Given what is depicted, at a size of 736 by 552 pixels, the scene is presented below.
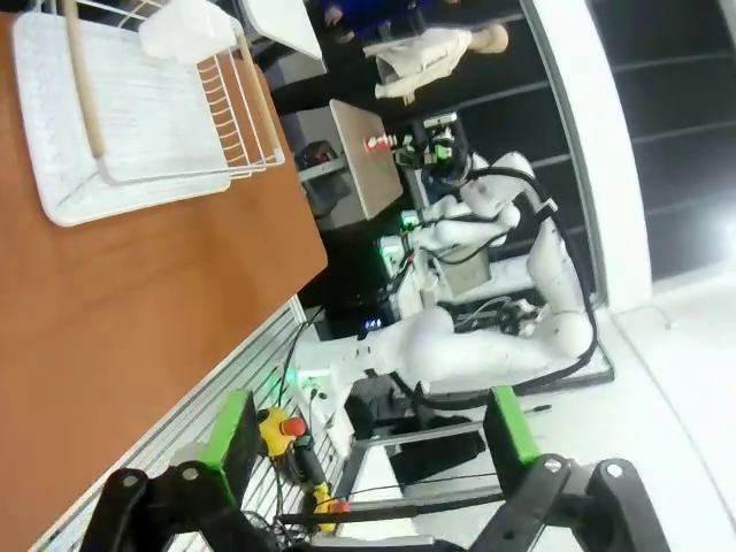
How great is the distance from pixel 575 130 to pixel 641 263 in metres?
1.43

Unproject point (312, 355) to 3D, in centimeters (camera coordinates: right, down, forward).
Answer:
(-13.5, 17.9, 99.9)

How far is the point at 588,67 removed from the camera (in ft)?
9.32

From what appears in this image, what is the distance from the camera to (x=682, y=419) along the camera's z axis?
6.928 feet

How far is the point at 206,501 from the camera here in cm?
8.9

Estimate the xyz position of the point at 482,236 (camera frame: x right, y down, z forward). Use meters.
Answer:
(0.535, -0.214, 1.891)

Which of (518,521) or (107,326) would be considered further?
(107,326)

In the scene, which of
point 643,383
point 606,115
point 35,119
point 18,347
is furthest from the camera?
point 606,115

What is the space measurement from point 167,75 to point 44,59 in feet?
0.93

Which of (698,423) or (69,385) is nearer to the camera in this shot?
(69,385)

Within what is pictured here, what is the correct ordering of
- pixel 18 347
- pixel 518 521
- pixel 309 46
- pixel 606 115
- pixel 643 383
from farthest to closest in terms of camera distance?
pixel 606 115 → pixel 643 383 → pixel 309 46 → pixel 18 347 → pixel 518 521

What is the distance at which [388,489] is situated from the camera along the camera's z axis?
1.21 meters

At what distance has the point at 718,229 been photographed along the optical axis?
3.13 meters

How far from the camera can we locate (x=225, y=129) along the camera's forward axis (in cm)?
79.2

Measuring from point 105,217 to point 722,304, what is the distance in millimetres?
4313

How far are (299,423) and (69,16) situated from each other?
767mm

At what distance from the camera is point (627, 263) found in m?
3.42

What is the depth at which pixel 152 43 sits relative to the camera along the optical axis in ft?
1.68

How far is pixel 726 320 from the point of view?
2.63m

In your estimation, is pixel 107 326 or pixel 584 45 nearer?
pixel 107 326

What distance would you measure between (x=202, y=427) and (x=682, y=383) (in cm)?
315.5

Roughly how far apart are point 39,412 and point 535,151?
3.77 m

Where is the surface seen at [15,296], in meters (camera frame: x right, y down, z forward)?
(-0.359, 0.014, 0.316)
